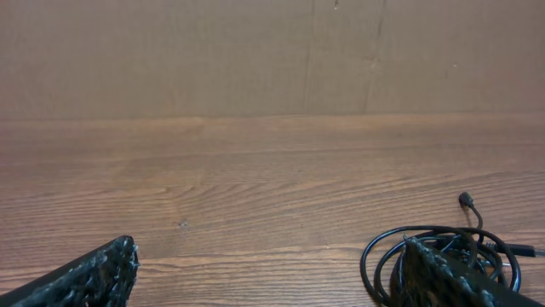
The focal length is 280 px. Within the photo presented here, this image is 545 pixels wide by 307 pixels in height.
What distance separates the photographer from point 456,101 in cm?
67.0

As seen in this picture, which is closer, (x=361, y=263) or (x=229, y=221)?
(x=361, y=263)

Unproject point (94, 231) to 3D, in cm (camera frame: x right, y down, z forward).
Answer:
(-20.6, 8.9, 31.7)

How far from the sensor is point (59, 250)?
29.3 cm

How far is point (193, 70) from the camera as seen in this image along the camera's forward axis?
0.570 m

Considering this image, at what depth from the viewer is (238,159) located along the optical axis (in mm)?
459

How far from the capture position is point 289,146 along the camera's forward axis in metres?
0.501

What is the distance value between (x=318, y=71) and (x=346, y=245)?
40.4 cm

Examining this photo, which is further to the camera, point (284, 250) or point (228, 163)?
point (228, 163)

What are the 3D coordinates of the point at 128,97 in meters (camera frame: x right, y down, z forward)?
(-0.307, -0.120, 0.582)

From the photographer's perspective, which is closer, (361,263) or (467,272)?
(467,272)

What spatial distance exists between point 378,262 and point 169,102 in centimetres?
50.8

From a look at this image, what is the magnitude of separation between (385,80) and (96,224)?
0.606 metres

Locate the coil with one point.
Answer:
[443,247]

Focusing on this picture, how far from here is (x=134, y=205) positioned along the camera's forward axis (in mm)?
357

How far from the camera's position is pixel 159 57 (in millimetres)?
551

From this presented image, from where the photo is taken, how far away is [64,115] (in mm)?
584

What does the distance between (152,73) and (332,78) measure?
382mm
